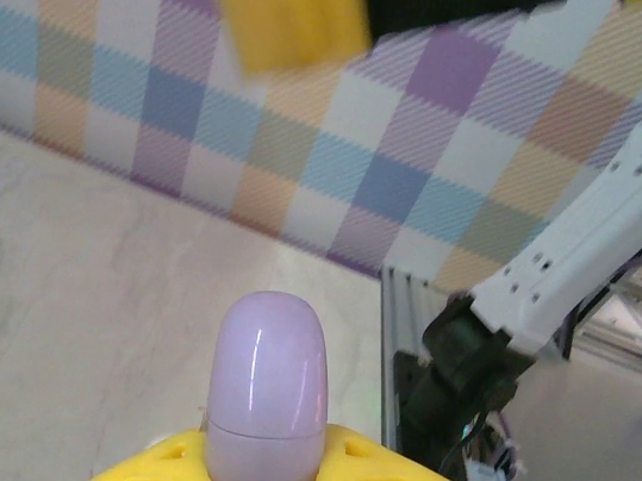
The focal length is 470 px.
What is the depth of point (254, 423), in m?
0.068
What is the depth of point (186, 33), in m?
0.646
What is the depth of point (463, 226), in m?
0.709
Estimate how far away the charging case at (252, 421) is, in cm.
7.4
